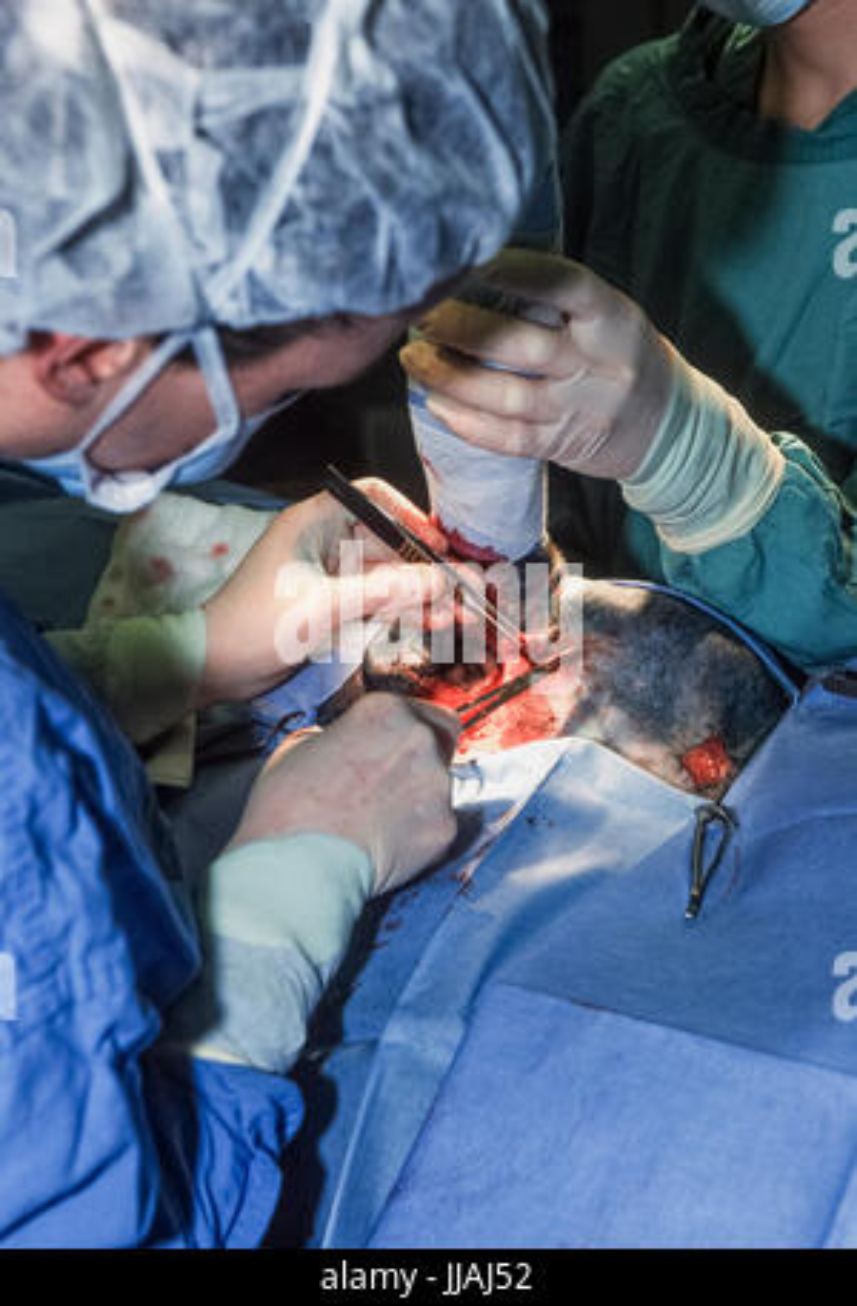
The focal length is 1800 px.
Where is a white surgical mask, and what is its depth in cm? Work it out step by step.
Pixel: (178, 467)
Edges: (67, 492), (301, 392)
Apparent size = sqrt((301 - 67)**2 + (492 - 392)**2) = 254 px
True size ~ 11.3 cm
Depth = focal length * true size / apparent size = 1800 * 11.3 / 254 = 80.1 cm
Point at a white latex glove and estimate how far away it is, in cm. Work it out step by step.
Pixel: (598, 401)
Edges: (435, 310), (769, 501)
Apparent size = sqrt((769 - 435)**2 + (501 - 310)**2) = 385 px
True size ~ 20.2 cm
Depth = focal length * true size / apparent size = 1800 * 20.2 / 385 = 94.4 cm
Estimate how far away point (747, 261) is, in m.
1.17
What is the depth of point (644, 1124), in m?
0.79
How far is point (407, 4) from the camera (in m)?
0.69
